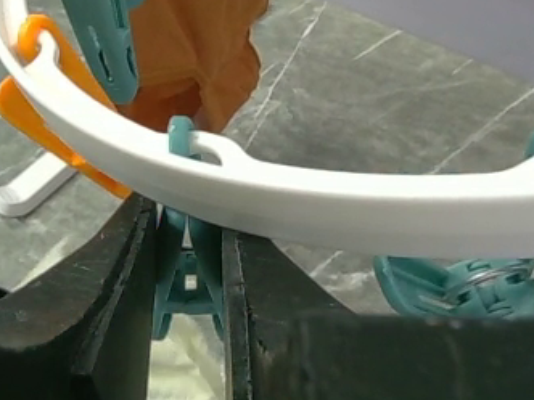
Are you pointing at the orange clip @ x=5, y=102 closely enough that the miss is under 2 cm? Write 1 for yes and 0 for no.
0

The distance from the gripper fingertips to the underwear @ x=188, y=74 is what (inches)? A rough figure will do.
6 in

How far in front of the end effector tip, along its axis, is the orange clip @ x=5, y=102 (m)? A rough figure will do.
0.03 m

